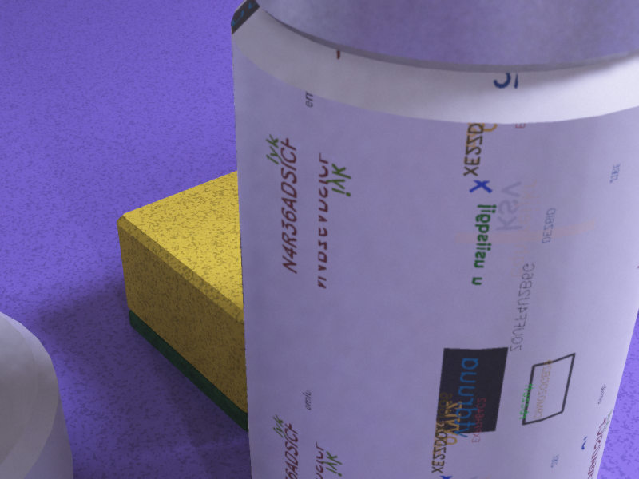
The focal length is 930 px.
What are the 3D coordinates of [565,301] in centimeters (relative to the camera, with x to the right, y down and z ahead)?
(3.8, 0.9, 14.3)

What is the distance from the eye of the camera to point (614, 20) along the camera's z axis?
12.2 centimetres

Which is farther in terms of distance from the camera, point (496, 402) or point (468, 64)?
point (496, 402)

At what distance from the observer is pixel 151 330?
27.8 cm

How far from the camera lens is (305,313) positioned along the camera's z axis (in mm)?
153

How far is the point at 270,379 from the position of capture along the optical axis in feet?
0.560

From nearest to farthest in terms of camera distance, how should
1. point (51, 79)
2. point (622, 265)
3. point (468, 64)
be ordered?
point (468, 64)
point (622, 265)
point (51, 79)

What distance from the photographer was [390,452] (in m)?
0.159

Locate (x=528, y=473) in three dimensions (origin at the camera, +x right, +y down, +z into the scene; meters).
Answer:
(0.037, 0.041, 0.163)

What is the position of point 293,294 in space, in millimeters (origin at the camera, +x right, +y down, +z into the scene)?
(-4, 9, 153)

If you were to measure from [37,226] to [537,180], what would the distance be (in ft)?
0.809

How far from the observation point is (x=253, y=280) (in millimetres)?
165

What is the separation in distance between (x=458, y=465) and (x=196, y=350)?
0.372ft

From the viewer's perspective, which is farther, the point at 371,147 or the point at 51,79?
the point at 51,79

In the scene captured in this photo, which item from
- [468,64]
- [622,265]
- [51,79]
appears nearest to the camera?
[468,64]

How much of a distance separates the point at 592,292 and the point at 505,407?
24mm

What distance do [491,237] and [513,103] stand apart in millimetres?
20

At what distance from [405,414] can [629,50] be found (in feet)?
0.220

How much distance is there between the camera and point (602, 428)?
174 mm

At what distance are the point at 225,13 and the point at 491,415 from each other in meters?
0.412

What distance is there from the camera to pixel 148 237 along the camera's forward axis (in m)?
0.259

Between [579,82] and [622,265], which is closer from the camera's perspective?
[579,82]

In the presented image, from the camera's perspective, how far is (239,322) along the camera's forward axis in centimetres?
23.1
